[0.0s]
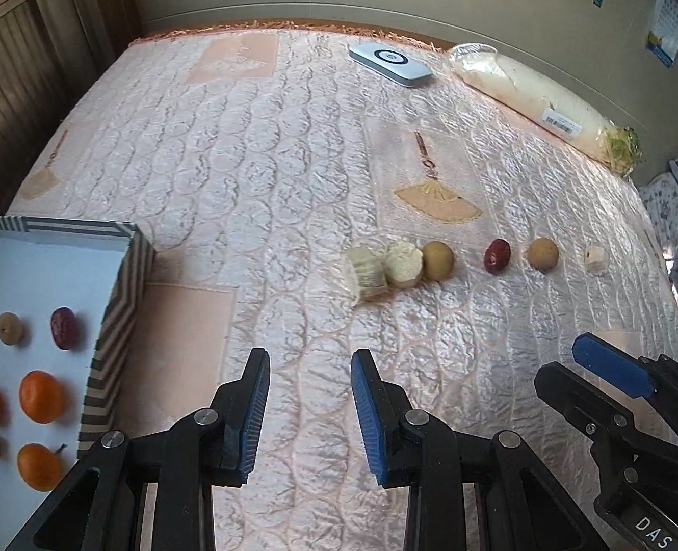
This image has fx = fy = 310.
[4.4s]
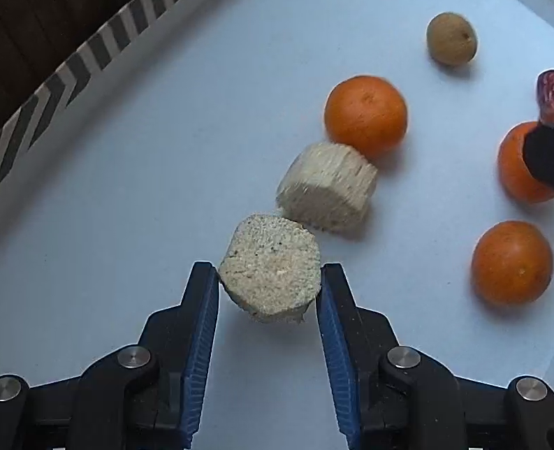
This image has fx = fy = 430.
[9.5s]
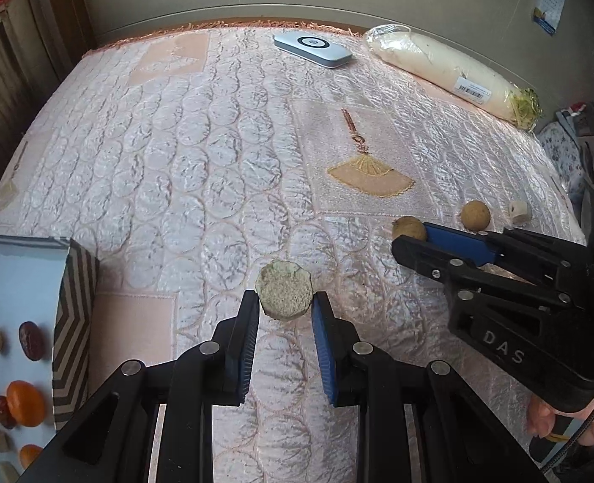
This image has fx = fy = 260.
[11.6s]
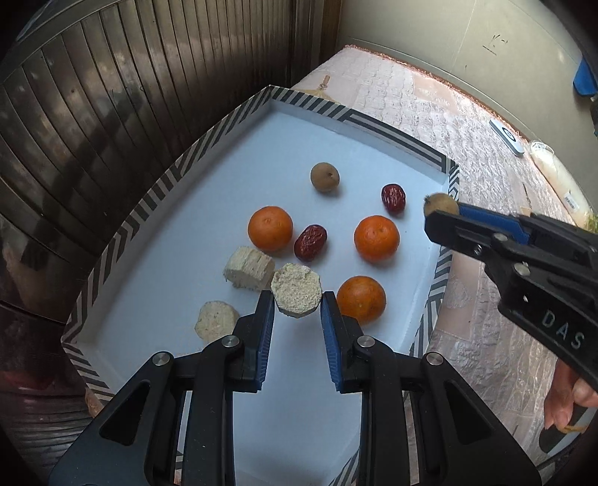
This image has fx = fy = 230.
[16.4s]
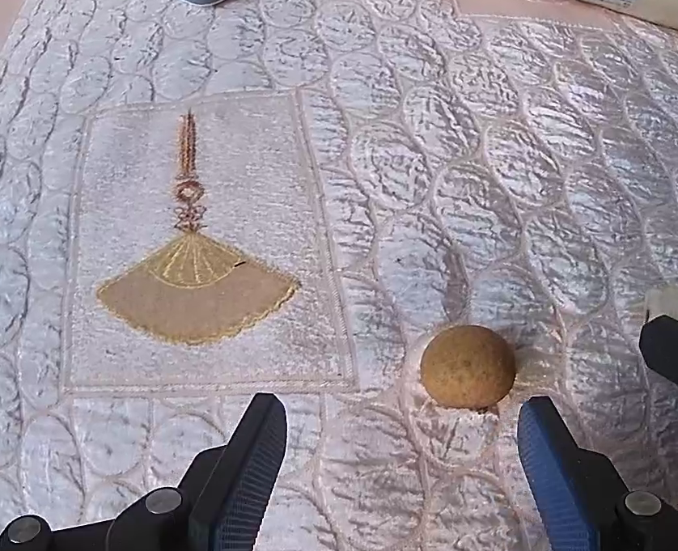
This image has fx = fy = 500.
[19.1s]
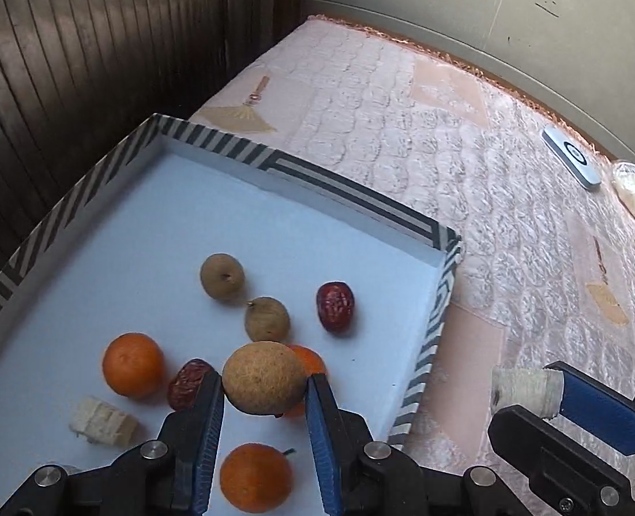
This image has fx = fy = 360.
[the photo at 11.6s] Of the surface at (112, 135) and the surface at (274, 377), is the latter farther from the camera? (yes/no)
No.
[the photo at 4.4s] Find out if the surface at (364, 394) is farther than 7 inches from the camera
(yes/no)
No.
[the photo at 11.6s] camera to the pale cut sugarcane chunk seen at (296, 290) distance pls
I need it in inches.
Approximately 4.5 inches.
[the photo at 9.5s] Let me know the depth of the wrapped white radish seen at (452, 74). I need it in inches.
Roughly 10.0 inches from the viewpoint.
